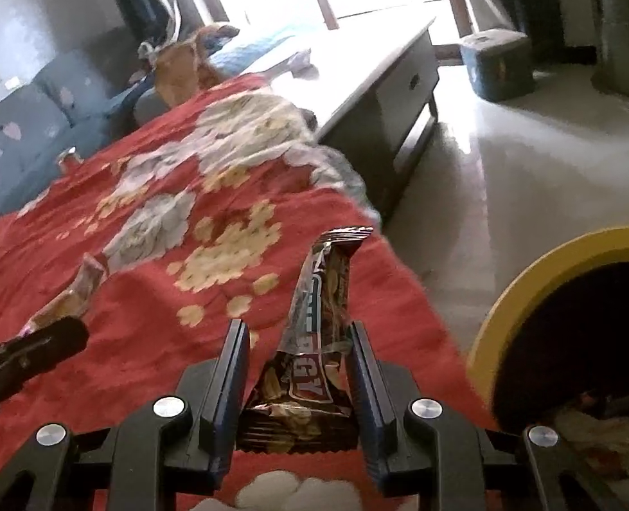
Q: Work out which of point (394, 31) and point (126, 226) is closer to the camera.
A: Point (126, 226).
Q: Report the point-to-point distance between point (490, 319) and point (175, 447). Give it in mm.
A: Around 219 millimetres.
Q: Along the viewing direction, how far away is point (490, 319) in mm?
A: Around 237 millimetres.
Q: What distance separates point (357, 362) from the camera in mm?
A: Around 100 millimetres.
